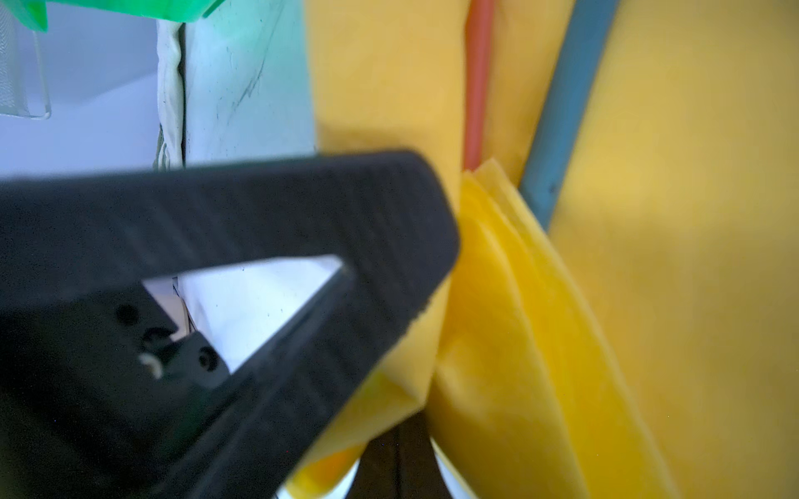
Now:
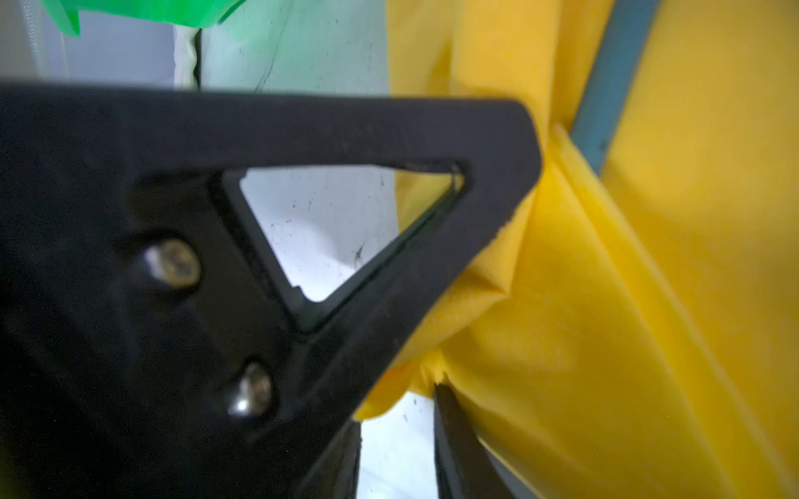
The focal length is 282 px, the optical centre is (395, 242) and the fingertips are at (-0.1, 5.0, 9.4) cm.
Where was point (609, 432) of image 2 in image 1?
out of view
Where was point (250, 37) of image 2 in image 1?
[238, 35]
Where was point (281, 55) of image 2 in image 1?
[271, 58]
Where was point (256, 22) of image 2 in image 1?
[244, 18]
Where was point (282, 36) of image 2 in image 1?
[273, 36]
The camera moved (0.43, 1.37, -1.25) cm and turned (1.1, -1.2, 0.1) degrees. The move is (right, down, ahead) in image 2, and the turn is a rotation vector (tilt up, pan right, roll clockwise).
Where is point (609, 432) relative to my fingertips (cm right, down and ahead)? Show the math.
Match in image 1: out of view, so can't triangulate
Depth ~ 6.2 cm
Right of the camera ~ 4.7 cm
Down from the camera ~ 3.9 cm
Offset = (right, down, depth) - fingertips = (4.7, 3.9, 6.2) - (-0.1, 5.0, 9.4) = (4.8, -1.1, -3.2) cm
Between the fingers? no
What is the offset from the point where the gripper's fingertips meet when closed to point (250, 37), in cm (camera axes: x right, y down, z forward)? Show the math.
Match in image 1: (238, 35)
Lens distortion: small
Without the rotation = (238, 35) rotated by (-1.1, 1.2, -0.1) degrees = (247, 46)
Parallax in y = 46 - 37 = 9 px, too small to triangulate
Depth ~ 19.7 cm
Right of the camera ~ -10.1 cm
Down from the camera ~ -13.5 cm
Offset = (right, down, depth) - fingertips = (-10.1, -13.5, 19.7) - (-0.1, 5.0, 9.4) = (-10.0, -18.5, 10.3) cm
Between the fingers? no
